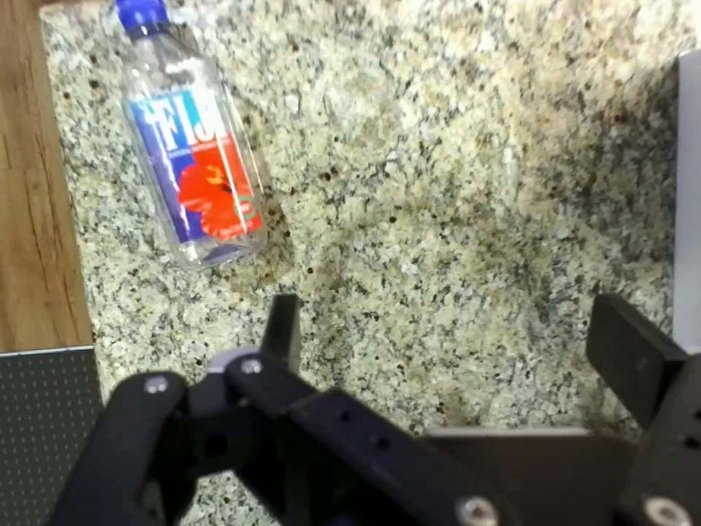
What is the distance between the camera and the counter located at (x=425, y=219) in centimeters? 41.2
What is the distance between the camera and the surface at (x=656, y=175) in centimeters? 41.2
What is the distance between the camera and the surface at (x=47, y=364) in centimeters? 128.5
What is the distance between the camera and the surface at (x=584, y=135) in centimeters? 40.6
What is the distance between the camera and the surface at (x=569, y=415) in centimeters? 44.0
What is the distance between the camera and the surface at (x=540, y=23) in centimeters? 39.1
